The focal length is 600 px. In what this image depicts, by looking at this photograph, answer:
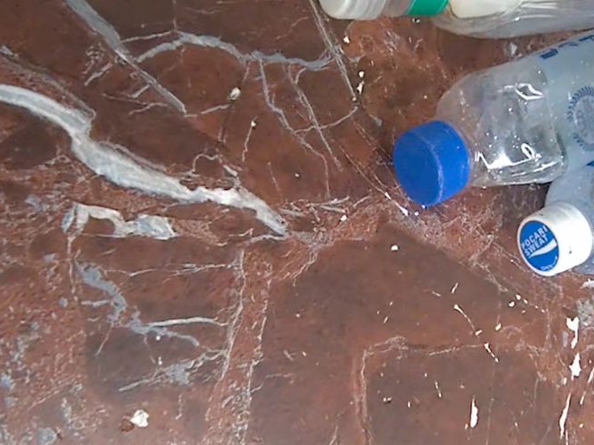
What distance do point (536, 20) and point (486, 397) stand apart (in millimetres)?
181

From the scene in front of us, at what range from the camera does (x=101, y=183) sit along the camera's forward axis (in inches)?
8.98

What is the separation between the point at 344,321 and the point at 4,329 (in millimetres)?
128

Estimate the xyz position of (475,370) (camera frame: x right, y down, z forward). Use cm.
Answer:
(9.5, 7.2, 30.5)

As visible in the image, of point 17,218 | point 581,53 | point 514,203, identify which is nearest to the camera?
point 17,218

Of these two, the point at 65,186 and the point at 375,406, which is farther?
the point at 375,406

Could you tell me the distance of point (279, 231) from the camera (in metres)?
0.257

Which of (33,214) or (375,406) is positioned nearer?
(33,214)

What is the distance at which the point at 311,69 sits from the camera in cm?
26.2

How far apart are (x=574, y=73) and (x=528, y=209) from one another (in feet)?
0.281

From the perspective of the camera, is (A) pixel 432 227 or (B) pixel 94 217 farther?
(A) pixel 432 227

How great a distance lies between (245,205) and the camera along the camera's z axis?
0.822ft

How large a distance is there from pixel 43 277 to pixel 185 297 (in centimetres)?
4.8

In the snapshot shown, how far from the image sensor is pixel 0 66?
0.215 meters

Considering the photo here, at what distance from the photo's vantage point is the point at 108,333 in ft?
0.756

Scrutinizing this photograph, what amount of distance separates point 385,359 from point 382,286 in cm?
3.2

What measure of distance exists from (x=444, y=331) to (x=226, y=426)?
0.114m

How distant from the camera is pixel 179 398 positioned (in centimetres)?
24.1

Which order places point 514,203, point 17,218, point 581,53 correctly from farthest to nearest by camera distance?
point 514,203 > point 581,53 > point 17,218

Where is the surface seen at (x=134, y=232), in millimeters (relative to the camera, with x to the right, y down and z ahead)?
(-56, 3, 233)

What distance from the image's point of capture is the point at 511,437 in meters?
0.318

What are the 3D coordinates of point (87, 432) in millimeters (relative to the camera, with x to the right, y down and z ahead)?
(-70, 68, 228)

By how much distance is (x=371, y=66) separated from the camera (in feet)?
0.902
